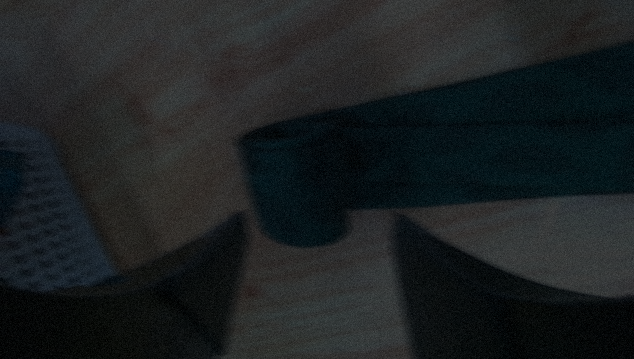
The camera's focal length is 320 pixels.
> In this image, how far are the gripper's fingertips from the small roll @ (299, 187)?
2.3cm
